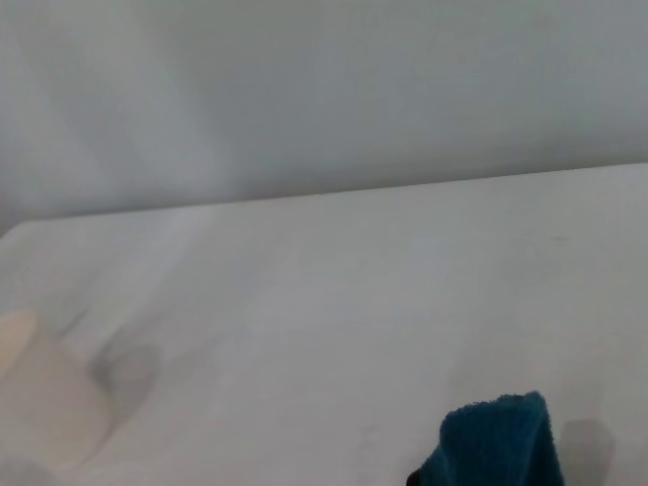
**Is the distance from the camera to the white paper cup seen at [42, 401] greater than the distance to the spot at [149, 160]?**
no

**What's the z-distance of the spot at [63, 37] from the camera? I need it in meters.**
about 0.500 m

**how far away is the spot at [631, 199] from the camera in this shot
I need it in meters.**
about 0.386 m

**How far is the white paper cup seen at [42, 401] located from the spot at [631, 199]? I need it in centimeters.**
about 36.7 cm

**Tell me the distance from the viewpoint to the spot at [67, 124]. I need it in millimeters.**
about 575 mm

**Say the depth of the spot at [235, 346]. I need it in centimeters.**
about 40.6 cm

